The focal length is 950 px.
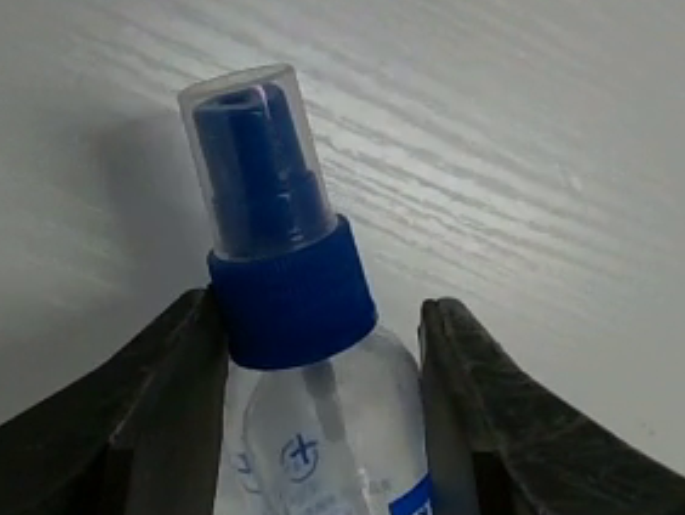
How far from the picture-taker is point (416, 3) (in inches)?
6.92

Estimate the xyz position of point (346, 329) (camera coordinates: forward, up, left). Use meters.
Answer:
(0.129, -0.010, -0.001)

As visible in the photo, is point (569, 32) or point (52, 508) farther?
point (569, 32)

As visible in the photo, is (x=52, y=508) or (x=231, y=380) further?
(x=231, y=380)

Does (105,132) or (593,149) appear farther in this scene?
(593,149)

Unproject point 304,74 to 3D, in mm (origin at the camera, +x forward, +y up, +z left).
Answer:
(169, 33, 7)

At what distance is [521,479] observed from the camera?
0.077 m

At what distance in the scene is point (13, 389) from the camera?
0.156m

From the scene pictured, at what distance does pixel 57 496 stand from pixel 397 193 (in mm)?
113

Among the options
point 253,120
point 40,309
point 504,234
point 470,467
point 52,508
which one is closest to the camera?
point 52,508

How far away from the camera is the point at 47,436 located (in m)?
0.091

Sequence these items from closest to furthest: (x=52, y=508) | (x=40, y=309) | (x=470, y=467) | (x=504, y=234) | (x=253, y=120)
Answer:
(x=52, y=508) < (x=470, y=467) < (x=253, y=120) < (x=40, y=309) < (x=504, y=234)

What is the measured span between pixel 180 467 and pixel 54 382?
0.180ft

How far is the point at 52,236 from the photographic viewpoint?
0.156m

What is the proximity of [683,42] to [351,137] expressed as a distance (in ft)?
0.258

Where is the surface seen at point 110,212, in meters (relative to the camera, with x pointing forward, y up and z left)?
(0.159, 0.008, 0.039)

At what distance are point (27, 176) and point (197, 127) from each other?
42 mm

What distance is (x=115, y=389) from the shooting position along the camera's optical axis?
0.103 metres

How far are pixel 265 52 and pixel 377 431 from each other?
70 mm

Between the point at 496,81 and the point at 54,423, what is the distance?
4.62 inches

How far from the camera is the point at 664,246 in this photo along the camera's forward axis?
19.9 centimetres

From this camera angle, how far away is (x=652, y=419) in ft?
0.658

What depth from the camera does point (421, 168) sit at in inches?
7.02
